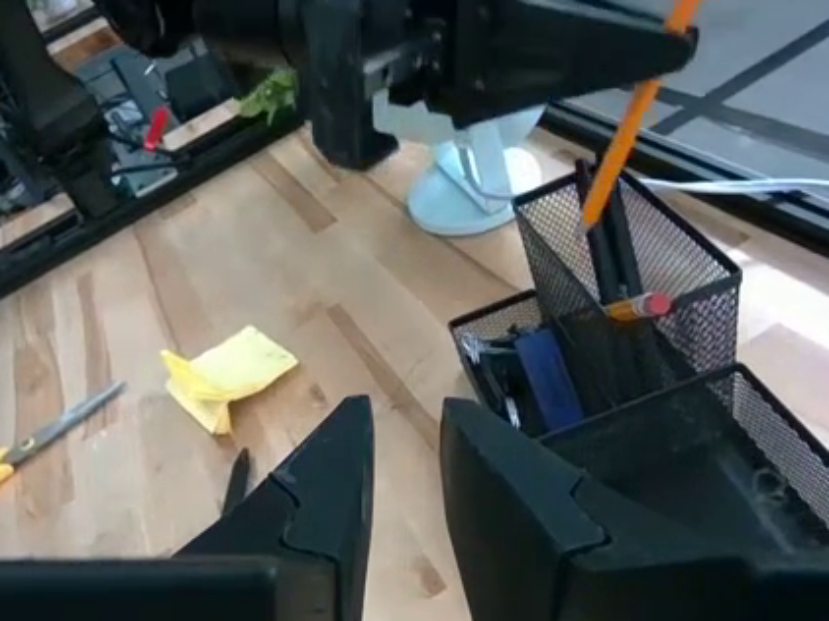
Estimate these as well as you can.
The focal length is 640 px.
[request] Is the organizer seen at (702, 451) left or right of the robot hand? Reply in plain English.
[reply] Horizontally, the organizer seen at (702, 451) is offset from the gripper to the right.
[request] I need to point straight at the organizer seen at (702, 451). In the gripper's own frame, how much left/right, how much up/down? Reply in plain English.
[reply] The alignment correction needed for the organizer seen at (702, 451) in the gripper frame is 14.6 cm right and 10.2 cm down.
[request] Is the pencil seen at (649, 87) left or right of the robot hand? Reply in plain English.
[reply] Horizontally, the pencil seen at (649, 87) is offset from the gripper to the right.
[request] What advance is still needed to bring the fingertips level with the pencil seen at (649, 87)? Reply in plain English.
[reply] Along where the gripper points, the separation between its tips and the pencil seen at (649, 87) is 14.2 cm.
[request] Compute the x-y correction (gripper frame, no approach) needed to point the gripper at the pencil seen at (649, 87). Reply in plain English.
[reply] The alignment correction needed for the pencil seen at (649, 87) in the gripper frame is 9.2 cm right and 5.3 cm up.
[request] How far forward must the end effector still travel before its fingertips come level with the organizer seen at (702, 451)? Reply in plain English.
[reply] Along where the gripper points, the separation between its tips and the organizer seen at (702, 451) is 15.3 cm.
